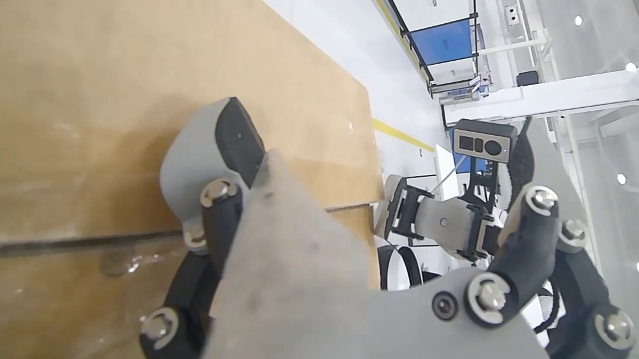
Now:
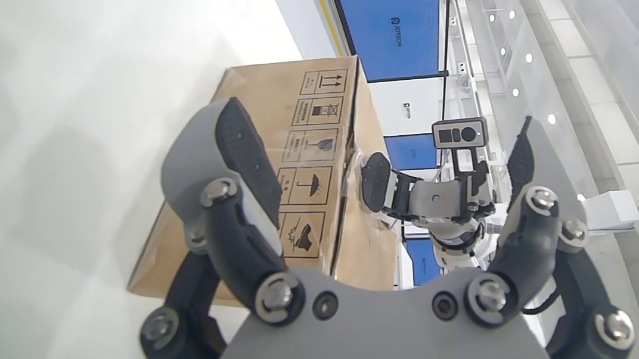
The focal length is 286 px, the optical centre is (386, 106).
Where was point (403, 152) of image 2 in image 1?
[434, 45]
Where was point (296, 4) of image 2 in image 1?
out of view
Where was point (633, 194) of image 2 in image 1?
out of view
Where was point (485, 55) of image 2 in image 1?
out of view
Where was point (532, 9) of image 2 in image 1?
out of view
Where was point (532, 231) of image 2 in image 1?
on the gripper
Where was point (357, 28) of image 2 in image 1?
out of view
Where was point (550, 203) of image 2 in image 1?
on the gripper
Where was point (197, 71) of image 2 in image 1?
out of view
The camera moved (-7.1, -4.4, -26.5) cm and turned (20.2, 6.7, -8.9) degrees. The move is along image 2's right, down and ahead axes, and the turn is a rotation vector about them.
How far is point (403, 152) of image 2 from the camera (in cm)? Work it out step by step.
Same point in image 1: (434, 45)
Lens distortion: small
With the camera's turn undone = (434, 45) rotated by (-20.2, -6.7, 8.9) degrees = (400, 152)
Disparity in x = 400 − 403 = -3 px, too small to triangulate
Depth ≈ 484.0 cm
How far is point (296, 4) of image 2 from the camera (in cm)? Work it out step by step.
Same point in image 1: out of view, so can't triangulate
Depth ≈ 201.0 cm
